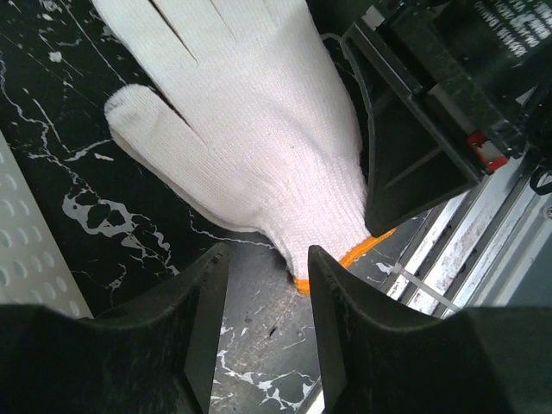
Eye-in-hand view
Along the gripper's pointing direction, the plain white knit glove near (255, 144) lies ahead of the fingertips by 81 millimetres.
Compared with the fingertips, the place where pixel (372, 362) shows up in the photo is lower.
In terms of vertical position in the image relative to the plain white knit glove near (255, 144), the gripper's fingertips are further down.
